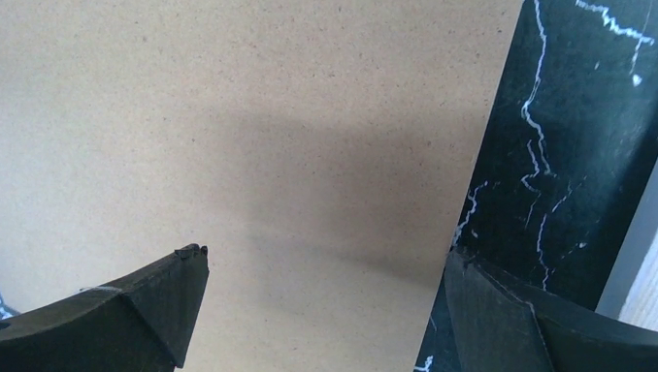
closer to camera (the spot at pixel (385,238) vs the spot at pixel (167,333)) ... spot at pixel (167,333)
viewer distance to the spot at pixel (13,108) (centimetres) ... 22.0
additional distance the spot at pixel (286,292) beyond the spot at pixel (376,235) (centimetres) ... 3.3
